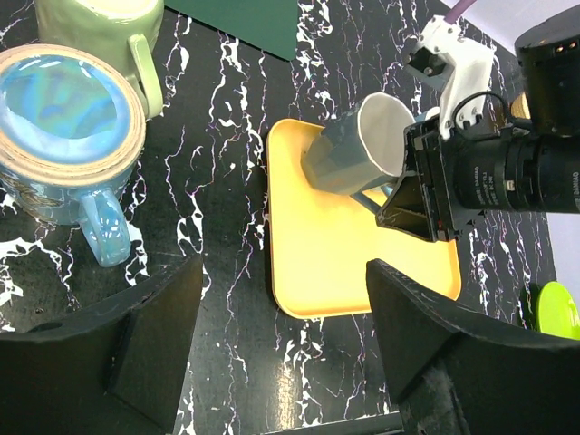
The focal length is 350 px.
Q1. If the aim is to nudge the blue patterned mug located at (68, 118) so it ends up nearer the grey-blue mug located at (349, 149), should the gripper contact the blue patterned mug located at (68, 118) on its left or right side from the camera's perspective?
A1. left

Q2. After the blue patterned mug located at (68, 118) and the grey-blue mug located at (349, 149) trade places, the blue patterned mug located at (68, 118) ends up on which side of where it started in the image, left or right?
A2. right

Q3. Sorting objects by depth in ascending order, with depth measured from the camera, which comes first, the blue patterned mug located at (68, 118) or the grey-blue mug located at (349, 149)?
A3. the blue patterned mug

